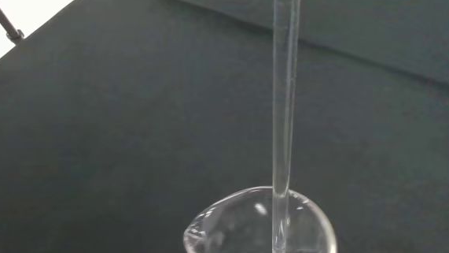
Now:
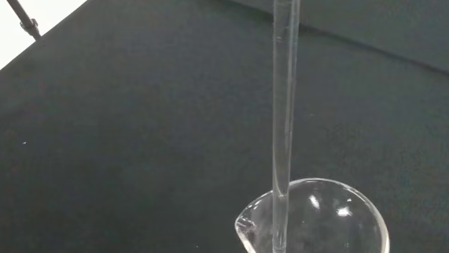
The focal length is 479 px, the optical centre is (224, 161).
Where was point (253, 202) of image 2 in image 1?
[205, 211]
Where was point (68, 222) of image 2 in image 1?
[33, 235]
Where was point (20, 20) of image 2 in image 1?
[5, 31]
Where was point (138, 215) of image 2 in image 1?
[102, 227]
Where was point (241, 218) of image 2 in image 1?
[191, 229]
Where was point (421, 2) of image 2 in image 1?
[391, 6]
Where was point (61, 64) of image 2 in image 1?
[32, 75]
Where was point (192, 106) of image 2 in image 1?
[161, 115]
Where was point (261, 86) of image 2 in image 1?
[230, 93]
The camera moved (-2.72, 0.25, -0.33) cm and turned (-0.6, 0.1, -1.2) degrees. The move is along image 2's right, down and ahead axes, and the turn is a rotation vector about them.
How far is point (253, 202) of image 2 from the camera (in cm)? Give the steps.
In image 1: (205, 211)
Lens distortion: small
Corrected for the turn = (205, 211) rotated by (0.6, -0.1, 1.2) degrees = (203, 206)
Parallax in x = 203 - 253 = -50 px
Pixels from centre = 203 - 224 = -21 px
Depth = (focal length * move right - pixels from centre * move ahead) / parallax = (479 * (-2.72) - (-21) * (-0.33)) / (-50) = (-1302.88 - 6.93) / (-50) = -1309.81 / (-50) = 26.2 cm
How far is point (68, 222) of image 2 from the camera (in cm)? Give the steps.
In image 1: (33, 235)
Lens distortion: small
Corrected for the turn = (33, 235) rotated by (0.6, -0.1, 1.2) degrees = (31, 226)
Parallax in x = 31 - 68 = -37 px
Pixels from centre = 31 - 224 = -193 px
Depth = (focal length * move right - pixels from centre * move ahead) / parallax = (479 * (-2.72) - (-193) * (-0.33)) / (-37) = (-1302.88 - 63.69) / (-37) = -1366.57 / (-37) = 36.9 cm
